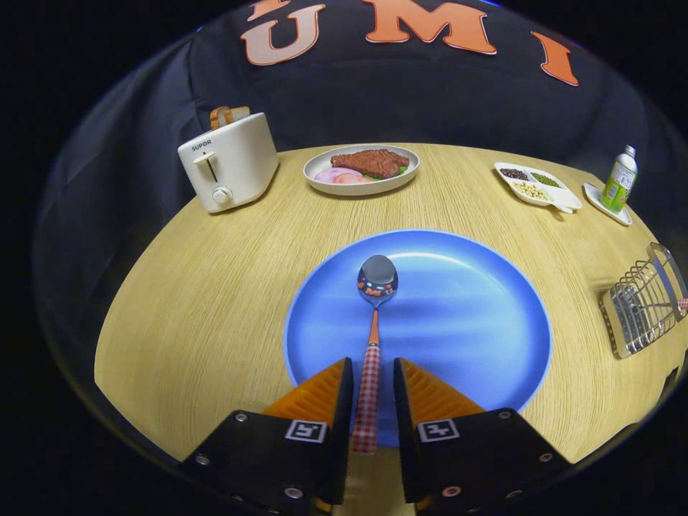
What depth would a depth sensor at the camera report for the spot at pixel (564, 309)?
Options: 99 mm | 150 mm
150 mm
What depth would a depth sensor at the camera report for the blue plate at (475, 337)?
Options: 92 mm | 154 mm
154 mm
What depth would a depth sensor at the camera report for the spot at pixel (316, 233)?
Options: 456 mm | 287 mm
287 mm
